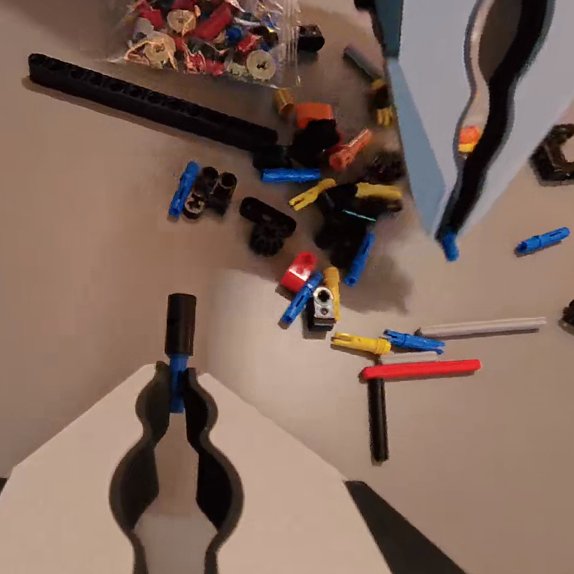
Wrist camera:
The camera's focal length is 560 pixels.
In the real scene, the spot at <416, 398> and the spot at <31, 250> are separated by 15 centimetres, point to point.
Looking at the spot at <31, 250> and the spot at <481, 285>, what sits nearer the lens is the spot at <31, 250>.
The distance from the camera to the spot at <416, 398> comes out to 22 centimetres.
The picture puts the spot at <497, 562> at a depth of 20 centimetres.
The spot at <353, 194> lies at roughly 25 centimetres from the camera.
